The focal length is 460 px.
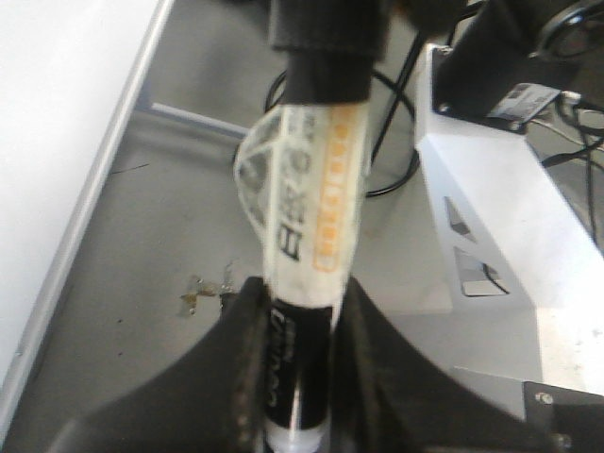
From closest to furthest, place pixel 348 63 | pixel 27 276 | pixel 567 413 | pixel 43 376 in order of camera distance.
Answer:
pixel 348 63, pixel 567 413, pixel 27 276, pixel 43 376

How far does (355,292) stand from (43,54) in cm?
35.2

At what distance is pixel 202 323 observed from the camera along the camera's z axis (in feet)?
3.400

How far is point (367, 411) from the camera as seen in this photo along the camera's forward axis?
69 mm

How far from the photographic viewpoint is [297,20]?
73 mm

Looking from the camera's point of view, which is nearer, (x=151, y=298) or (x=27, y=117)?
(x=27, y=117)

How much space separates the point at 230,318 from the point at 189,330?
991mm

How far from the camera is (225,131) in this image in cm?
123.1

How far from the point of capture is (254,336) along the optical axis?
0.087 metres

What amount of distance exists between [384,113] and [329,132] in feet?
4.594

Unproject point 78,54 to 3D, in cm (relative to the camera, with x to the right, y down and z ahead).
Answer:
(-18.4, -12.5, 38.4)

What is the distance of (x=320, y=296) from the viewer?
0.296ft

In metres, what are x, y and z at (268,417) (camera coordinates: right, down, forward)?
(-0.008, 0.048, 0.105)

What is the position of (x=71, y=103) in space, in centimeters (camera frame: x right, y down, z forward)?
(-18.8, -8.3, 37.9)

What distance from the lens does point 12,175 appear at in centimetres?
33.2

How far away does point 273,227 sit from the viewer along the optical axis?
0.288 ft

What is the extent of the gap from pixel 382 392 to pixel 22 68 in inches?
14.47

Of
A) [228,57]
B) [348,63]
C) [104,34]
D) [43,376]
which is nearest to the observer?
[348,63]

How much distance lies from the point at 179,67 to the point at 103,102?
39.20 inches

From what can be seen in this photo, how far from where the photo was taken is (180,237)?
1114 millimetres

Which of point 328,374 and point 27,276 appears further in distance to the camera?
point 27,276

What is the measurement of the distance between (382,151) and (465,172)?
94.3 centimetres
